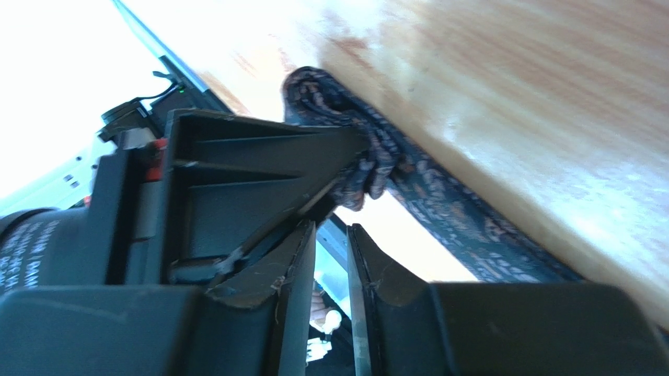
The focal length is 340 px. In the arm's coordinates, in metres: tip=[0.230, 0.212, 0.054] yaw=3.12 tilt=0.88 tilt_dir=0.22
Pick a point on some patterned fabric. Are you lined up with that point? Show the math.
Patterned fabric: pixel (503, 257)
Spot straight below the gripper: (384, 180)
Error right in the image ~ 0.058 m
Error up in the image ~ 0.011 m, ignoring height (the point only appears below the landing spot because of the viewpoint)
Image right, in the arm's axes = (cos(yaw), sin(yaw)) = (cos(3.12), sin(3.12)) = (-1.000, 0.022)
Image up, in the arm's axes = (-sin(yaw), cos(yaw)) = (-0.022, -1.000)
Move = error right * image right + error up * image up = 0.058 * (-1.000, 0.022) + 0.011 * (-0.022, -1.000) = (-0.058, -0.010) m
Target = tip + move = (0.230, 0.212) + (-0.058, -0.010) = (0.172, 0.202) m
Distance to move = sqrt((-0.058)**2 + (-0.010)**2) = 0.059 m
Lined up (within 0.02 m)? 0.059 >= 0.02, so no
